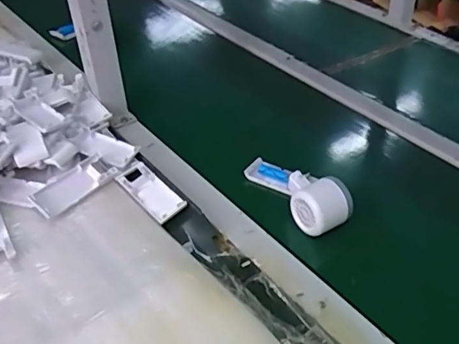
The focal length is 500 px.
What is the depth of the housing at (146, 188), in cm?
62.5
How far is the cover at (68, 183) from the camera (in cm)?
61.5
